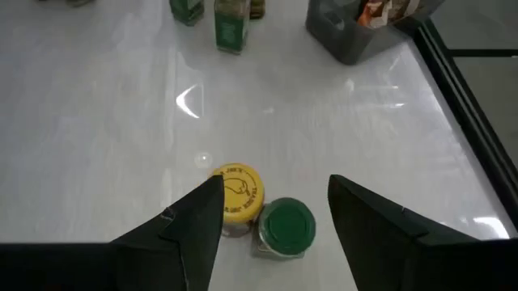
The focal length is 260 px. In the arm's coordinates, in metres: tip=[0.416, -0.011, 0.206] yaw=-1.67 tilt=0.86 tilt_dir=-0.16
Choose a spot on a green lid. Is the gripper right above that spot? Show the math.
Green lid: pixel (286, 219)
Where the gripper would land: (262, 234)
Error right in the image ≈ 0.019 m
Error up in the image ≈ 0.010 m
Image right, in the arm's axes = (cos(yaw), sin(yaw)) = (cos(-1.67), sin(-1.67)) = (-0.099, -0.995)
Image up, in the arm's axes = (-sin(yaw), cos(yaw)) = (0.995, -0.099)
Move = error right × image right + error up × image up = 0.019 × (-0.099, -0.995) + 0.010 × (0.995, -0.099) = (0.008, -0.020) m
Target = tip + move = (0.416, -0.011) + (0.008, -0.020) = (0.424, -0.031) m
Length of the move = √(0.008² + (-0.020)²) = 0.022 m
Lined up (within 0.02 m)? 0.022 ≥ 0.02, so no
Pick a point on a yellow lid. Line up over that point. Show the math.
Yellow lid: pixel (241, 179)
Where the gripper would land: (262, 234)
Error right in the image ≈ -0.017 m
Error up in the image ≈ 0.042 m
Image right, in the arm's axes = (cos(yaw), sin(yaw)) = (cos(-1.67), sin(-1.67)) = (-0.099, -0.995)
Image up, in the arm's axes = (-sin(yaw), cos(yaw)) = (0.995, -0.099)
Move = error right × image right + error up × image up = -0.017 × (-0.099, -0.995) + 0.042 × (0.995, -0.099) = (0.043, 0.013) m
Target = tip + move = (0.416, -0.011) + (0.043, 0.013) = (0.459, 0.002) m
Length of the move = √(0.043² + 0.013²) = 0.045 m
Lined up before the move (within 0.02 m)? 0.045 ≥ 0.02, so no
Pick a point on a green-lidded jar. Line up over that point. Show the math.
Green-lidded jar: pixel (191, 15)
Where the gripper would land: (262, 234)
Error right in the image ≈ -0.106 m
Error up in the image ≈ 0.352 m
Image right, in the arm's axes = (cos(yaw), sin(yaw)) = (cos(-1.67), sin(-1.67)) = (-0.099, -0.995)
Image up, in the arm's axes = (-sin(yaw), cos(yaw)) = (0.995, -0.099)
Move = error right × image right + error up × image up = -0.106 × (-0.099, -0.995) + 0.352 × (0.995, -0.099) = (0.361, 0.071) m
Target = tip + move = (0.416, -0.011) + (0.361, 0.071) = (0.777, 0.060) m
Length of the move = √(0.361² + 0.071²) = 0.368 m
Lined up before the move (within 0.02 m)? 0.368 ≥ 0.02, so no
